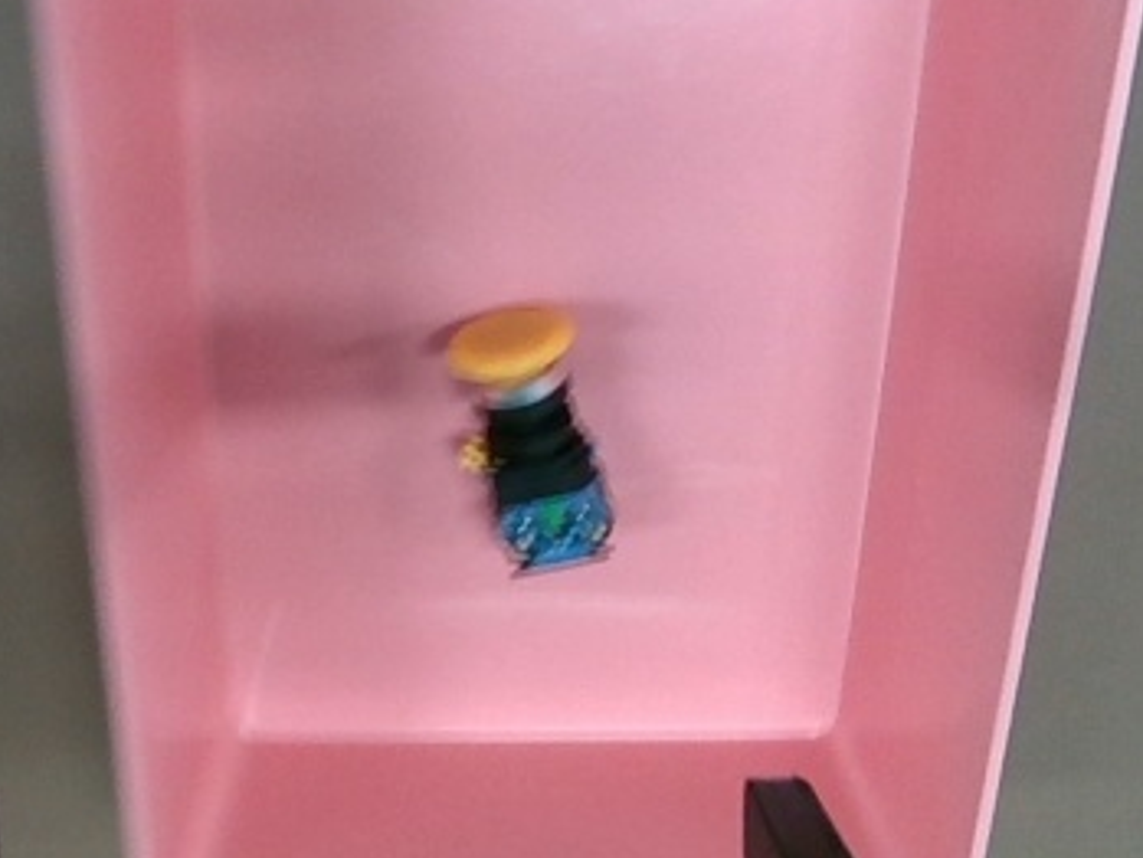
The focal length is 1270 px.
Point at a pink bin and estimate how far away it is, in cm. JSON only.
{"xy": [751, 83], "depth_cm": 37.9}
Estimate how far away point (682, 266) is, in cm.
40.0
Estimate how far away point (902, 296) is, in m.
0.39
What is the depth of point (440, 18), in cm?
37.3
